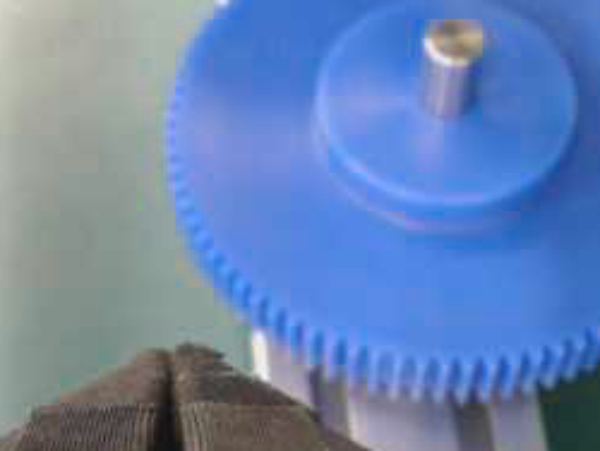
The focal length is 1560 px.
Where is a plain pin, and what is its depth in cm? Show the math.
Position in the image: (457, 39)
Opposite edges: (454, 20), (454, 118)
Span in pixels = 118 - 20 = 98 px
Real span ≈ 2.0 cm
Distance from the camera = focal length × real span / span in pixels = 1560 × 2.0 / 98 = 31.8 cm
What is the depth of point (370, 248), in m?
0.322
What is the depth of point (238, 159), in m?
0.333
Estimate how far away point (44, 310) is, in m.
0.377
